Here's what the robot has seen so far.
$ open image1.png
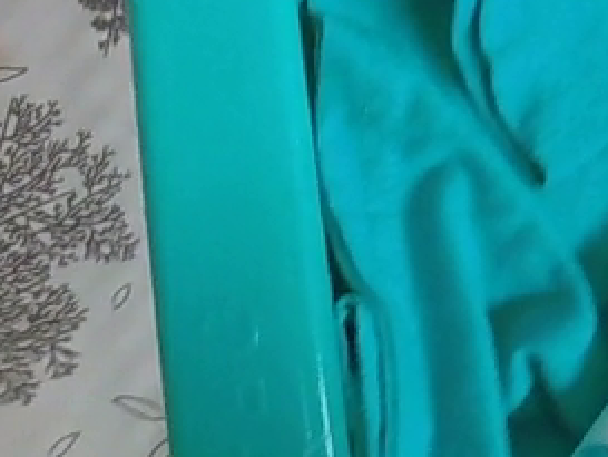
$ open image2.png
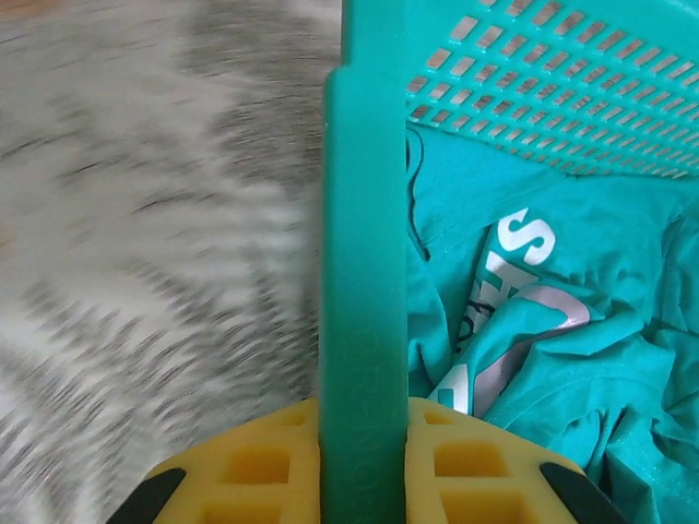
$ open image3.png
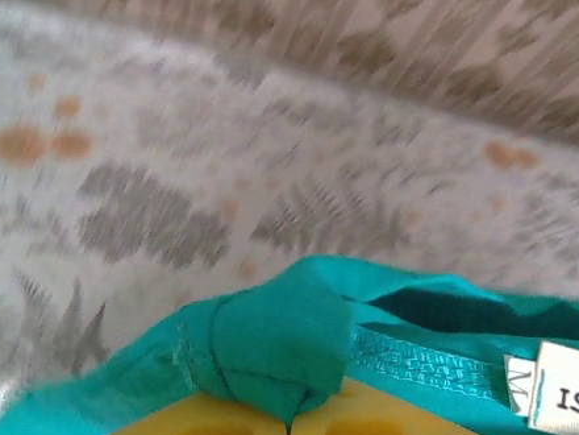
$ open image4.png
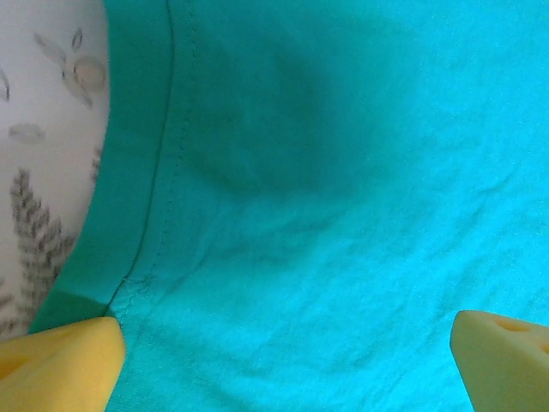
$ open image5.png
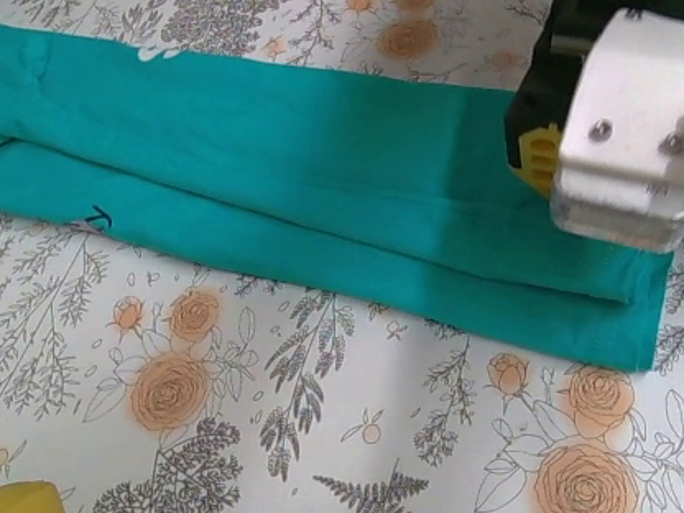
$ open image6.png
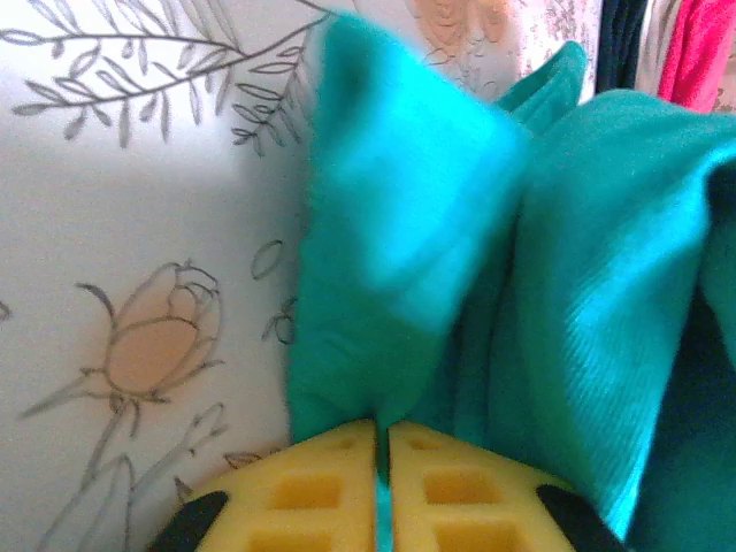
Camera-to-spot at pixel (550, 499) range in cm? 6
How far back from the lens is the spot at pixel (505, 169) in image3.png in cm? 59
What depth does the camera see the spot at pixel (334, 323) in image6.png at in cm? 8
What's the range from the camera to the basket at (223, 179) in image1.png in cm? 9
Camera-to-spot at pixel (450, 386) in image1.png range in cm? 18
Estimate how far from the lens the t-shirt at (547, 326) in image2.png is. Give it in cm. 19
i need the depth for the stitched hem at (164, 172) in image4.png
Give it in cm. 10
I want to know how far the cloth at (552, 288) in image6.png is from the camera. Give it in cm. 6
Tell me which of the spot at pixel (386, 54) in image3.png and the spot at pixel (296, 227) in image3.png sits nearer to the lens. spot at pixel (296, 227) in image3.png
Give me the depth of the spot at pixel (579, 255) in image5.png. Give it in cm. 28
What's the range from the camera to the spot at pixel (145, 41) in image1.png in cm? 9
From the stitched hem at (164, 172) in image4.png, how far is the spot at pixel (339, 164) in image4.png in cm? 6
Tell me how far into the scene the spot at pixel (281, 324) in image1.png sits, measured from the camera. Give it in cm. 8
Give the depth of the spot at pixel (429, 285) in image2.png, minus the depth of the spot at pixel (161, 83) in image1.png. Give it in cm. 10
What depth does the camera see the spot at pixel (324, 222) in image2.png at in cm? 7
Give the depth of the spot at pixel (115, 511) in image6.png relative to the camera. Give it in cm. 6
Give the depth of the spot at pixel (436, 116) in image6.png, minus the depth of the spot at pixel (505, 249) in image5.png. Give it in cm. -23
